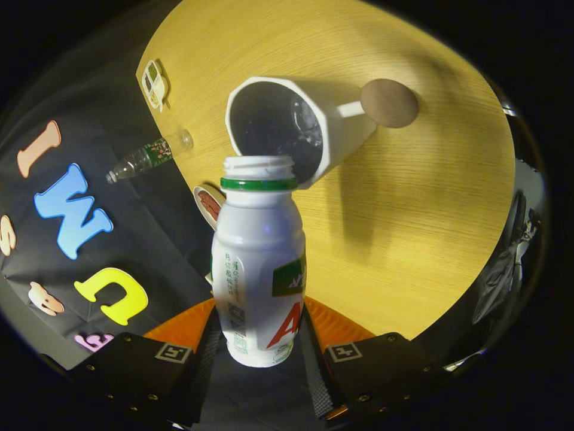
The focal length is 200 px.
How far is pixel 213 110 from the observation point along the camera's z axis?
0.289 metres

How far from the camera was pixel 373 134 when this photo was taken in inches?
6.17

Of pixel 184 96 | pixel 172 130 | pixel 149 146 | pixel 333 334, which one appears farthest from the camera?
pixel 172 130

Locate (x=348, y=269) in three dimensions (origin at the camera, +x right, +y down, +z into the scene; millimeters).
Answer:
(103, 100, 301)

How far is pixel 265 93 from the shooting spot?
0.366 feet

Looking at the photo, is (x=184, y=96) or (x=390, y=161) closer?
(x=390, y=161)

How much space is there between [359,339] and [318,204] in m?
0.207

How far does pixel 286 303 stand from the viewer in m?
0.094

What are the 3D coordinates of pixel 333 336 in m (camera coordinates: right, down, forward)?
(0.027, 0.073, 0.084)

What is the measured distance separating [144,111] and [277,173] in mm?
888

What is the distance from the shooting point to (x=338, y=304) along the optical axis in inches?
15.87

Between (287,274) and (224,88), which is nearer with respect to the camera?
(287,274)

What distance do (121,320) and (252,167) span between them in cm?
99.4

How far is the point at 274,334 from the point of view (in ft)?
0.319

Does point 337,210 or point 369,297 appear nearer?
point 337,210

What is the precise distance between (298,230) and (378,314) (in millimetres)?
369

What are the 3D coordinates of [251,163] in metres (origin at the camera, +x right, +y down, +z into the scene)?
(-0.015, -0.026, 0.081)

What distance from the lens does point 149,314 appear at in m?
0.600

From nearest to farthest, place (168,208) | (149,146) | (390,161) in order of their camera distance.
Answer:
(390,161) < (149,146) < (168,208)

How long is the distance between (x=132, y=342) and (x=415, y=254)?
0.276 meters

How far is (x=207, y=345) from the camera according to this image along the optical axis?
3.06 inches

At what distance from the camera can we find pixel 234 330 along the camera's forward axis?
98 millimetres

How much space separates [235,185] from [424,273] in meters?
0.259
